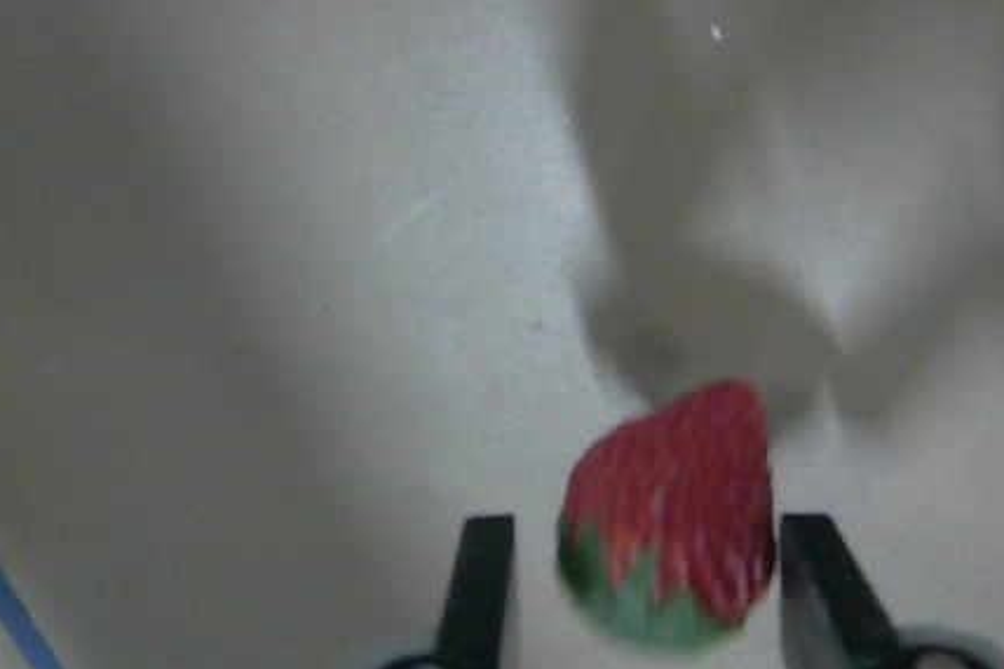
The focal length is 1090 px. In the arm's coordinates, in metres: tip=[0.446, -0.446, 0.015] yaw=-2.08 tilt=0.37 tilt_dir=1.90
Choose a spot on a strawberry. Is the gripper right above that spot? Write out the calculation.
Strawberry: pixel (667, 515)
Spot straight below the gripper: (646, 581)
Gap right in the image ≈ 0.004 m
Gap up in the image ≈ 0.021 m
Image right, in the arm's axes = (cos(yaw), sin(yaw)) = (cos(-2.08), sin(-2.08)) = (-0.487, -0.873)
Image up, in the arm's axes = (-sin(yaw), cos(yaw)) = (0.873, -0.487)
Move = gap right × image right + gap up × image up = 0.004 × (-0.487, -0.873) + 0.021 × (0.873, -0.487) = (0.016, -0.014) m
Goal = tip + move = (0.446, -0.446) + (0.016, -0.014) = (0.462, -0.460) m
Length of the move = √(0.016² + (-0.014)²) = 0.021 m
Lined up (within 0.02 m)? 0.021 ≥ 0.02, so no
